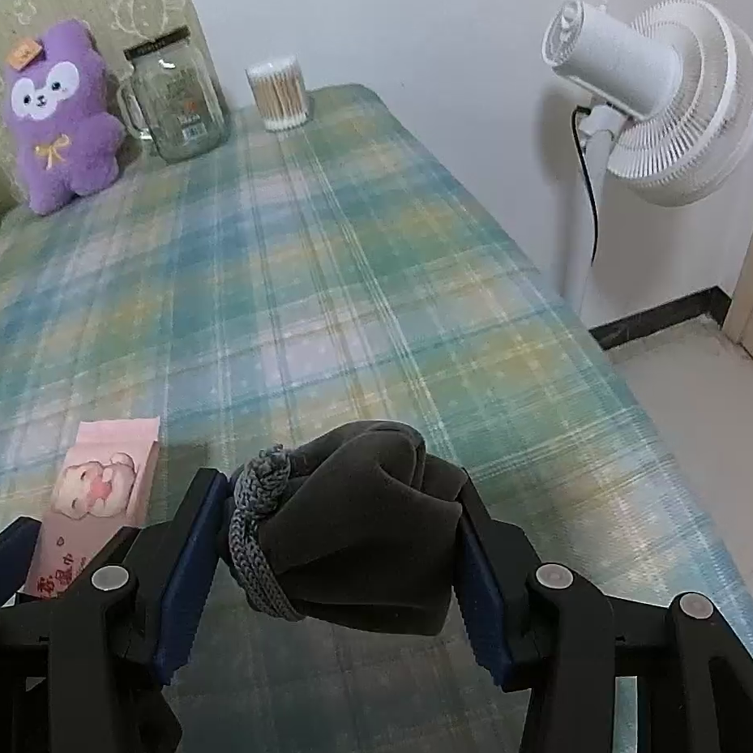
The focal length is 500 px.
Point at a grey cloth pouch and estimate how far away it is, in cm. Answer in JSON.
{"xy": [359, 541], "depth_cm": 9.3}
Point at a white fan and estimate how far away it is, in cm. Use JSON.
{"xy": [679, 79], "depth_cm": 40.4}
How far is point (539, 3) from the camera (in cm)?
52.1
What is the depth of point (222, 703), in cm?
13.8
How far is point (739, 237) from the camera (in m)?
0.868
